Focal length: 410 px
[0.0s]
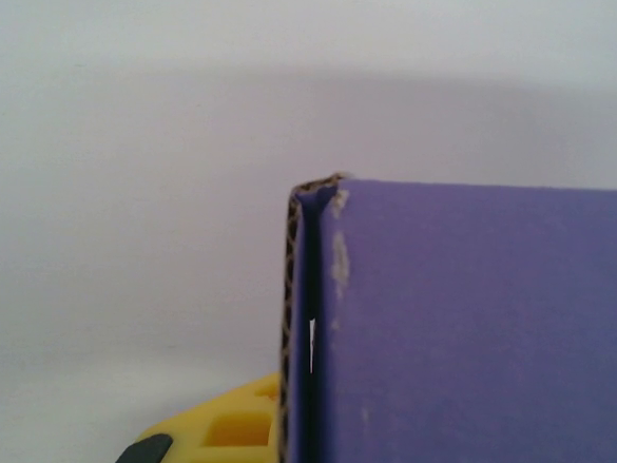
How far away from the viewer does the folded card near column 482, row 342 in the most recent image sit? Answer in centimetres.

about 5.6 cm

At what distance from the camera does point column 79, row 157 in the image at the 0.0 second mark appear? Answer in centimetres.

about 18.8 cm

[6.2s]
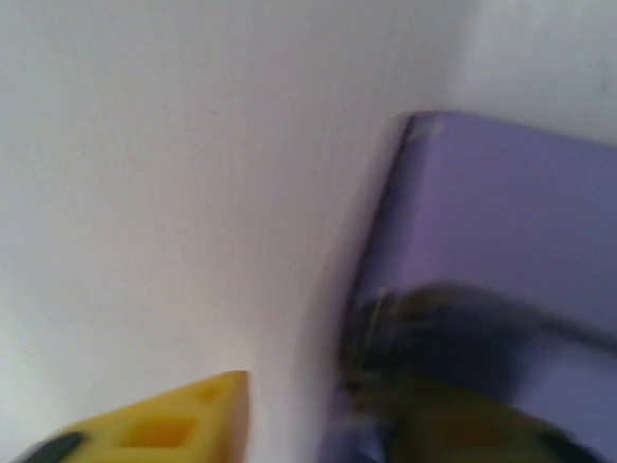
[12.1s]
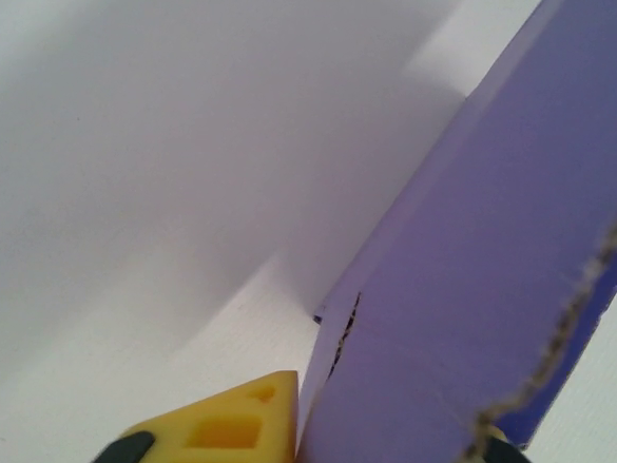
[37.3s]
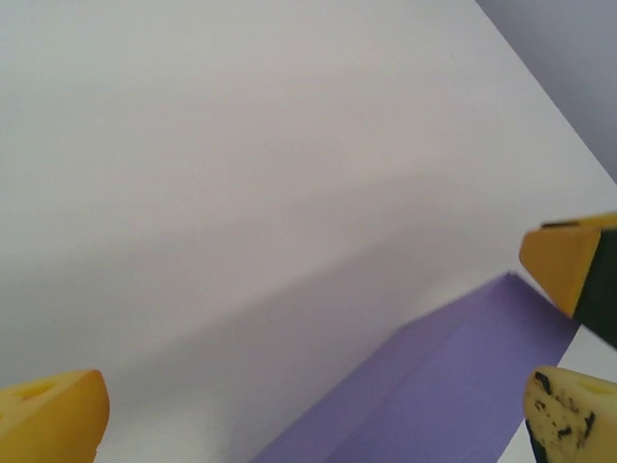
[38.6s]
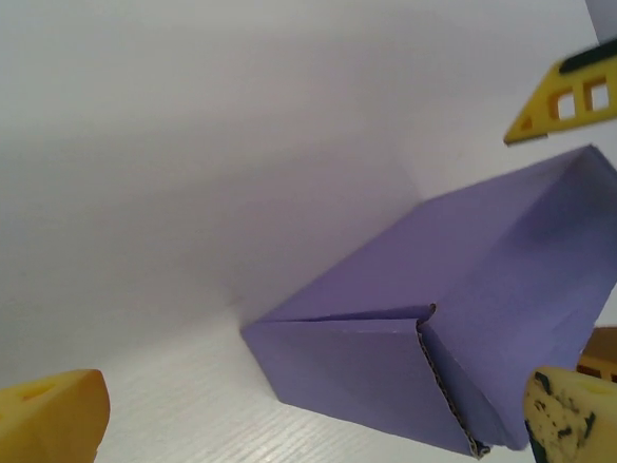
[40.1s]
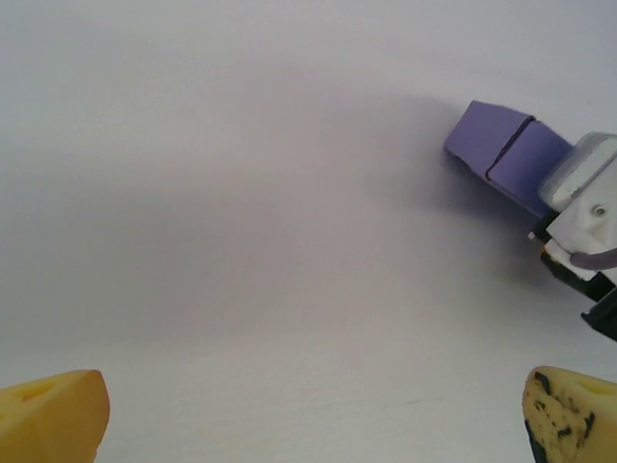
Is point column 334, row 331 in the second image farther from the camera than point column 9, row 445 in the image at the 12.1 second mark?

no

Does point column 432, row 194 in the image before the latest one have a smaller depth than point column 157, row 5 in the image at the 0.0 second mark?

no

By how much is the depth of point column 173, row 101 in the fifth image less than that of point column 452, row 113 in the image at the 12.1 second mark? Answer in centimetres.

4.8 cm

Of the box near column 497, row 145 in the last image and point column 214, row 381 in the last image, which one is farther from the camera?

the box near column 497, row 145 in the last image

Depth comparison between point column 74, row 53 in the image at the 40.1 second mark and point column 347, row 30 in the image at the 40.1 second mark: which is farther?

point column 347, row 30 in the image at the 40.1 second mark

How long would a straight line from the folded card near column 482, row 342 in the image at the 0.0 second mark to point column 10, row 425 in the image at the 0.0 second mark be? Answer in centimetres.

about 17.5 cm

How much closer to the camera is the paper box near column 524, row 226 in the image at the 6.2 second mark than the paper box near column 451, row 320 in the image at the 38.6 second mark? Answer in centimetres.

4.4 cm

